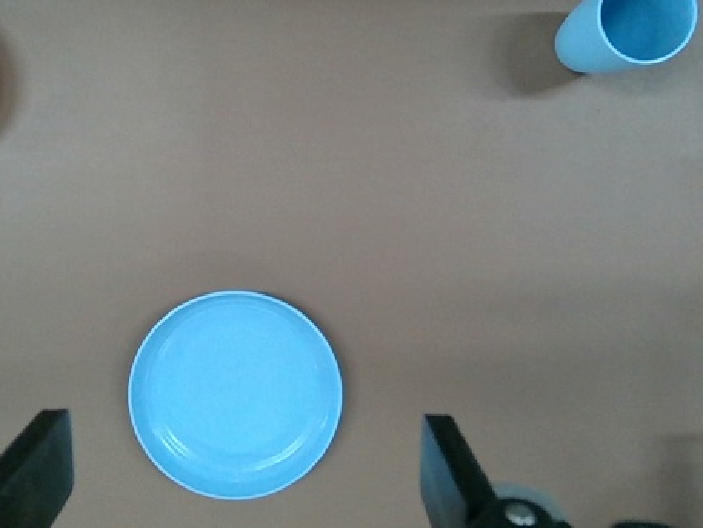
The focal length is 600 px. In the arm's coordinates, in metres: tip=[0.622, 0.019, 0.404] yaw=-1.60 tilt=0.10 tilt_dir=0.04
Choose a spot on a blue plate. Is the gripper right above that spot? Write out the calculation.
Blue plate: pixel (234, 393)
Spot straight below the gripper: (279, 266)
Error right in the image: about -0.046 m
Error up in the image: about -0.120 m
Image right, in the arm's axes = (cos(yaw), sin(yaw)) = (cos(-1.60), sin(-1.60)) = (-0.029, -1.000)
Image up, in the arm's axes = (-sin(yaw), cos(yaw)) = (1.000, -0.029)
Move = error right * image right + error up * image up = -0.046 * (-0.029, -1.000) + (-0.120) * (1.000, -0.029) = (-0.119, 0.049) m
New position = tip + move = (0.622, 0.019) + (-0.119, 0.049) = (0.503, 0.068) m
Length of the move = sqrt((-0.119)^2 + 0.049^2) = 0.129 m
Lined up (within 0.02 m)? 0.129 >= 0.02, so no
